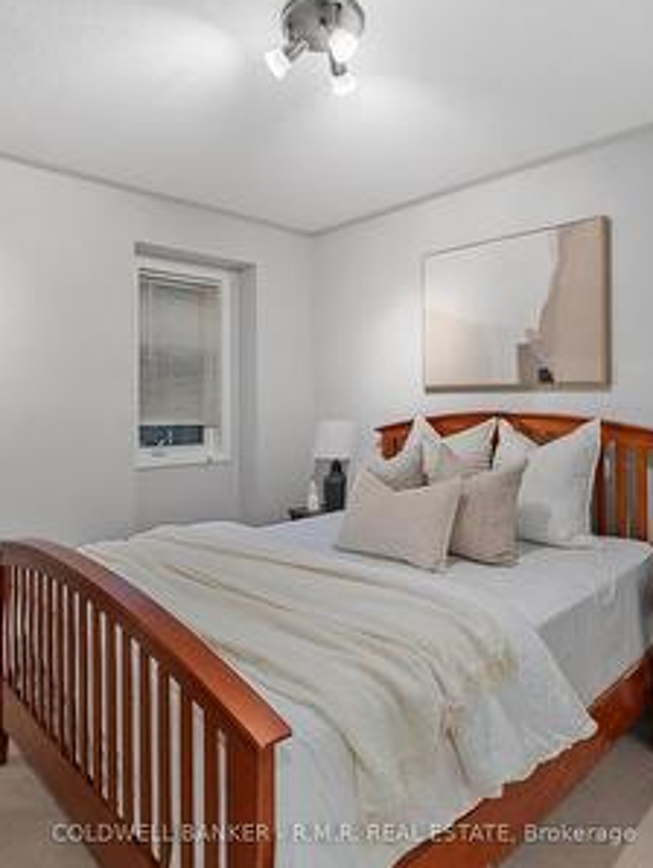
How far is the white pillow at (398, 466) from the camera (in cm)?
284.2
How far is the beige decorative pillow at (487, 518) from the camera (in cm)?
237.7
